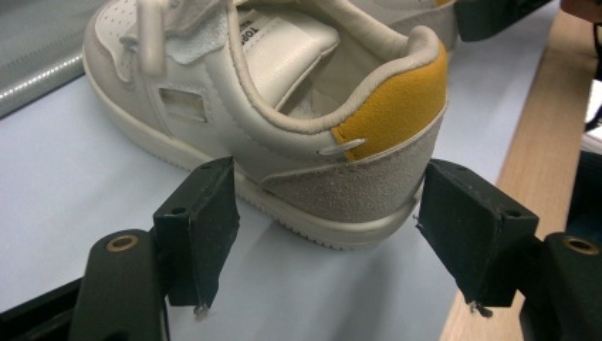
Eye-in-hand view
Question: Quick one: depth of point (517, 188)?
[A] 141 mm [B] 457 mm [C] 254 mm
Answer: A

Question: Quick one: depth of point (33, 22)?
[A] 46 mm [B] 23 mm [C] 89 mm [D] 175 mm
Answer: D

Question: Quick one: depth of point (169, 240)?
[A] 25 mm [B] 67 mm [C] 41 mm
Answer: B

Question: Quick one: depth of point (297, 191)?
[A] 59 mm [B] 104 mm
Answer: B

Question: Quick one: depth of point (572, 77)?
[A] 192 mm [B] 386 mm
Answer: A

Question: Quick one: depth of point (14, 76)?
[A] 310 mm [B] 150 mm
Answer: B

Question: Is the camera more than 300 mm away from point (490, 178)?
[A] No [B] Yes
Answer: A

